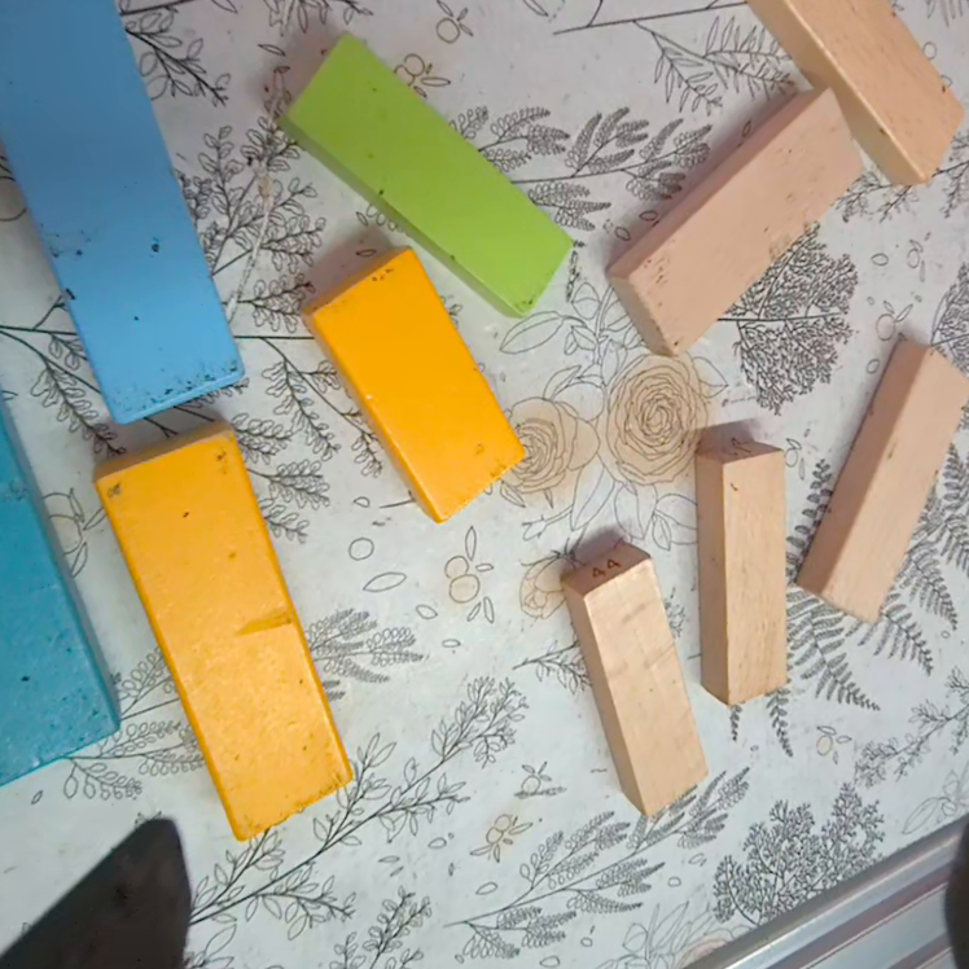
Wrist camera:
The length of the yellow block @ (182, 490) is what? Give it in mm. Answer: I'd guess 90 millimetres.
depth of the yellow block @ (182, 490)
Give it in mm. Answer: Its depth is about 191 millimetres.
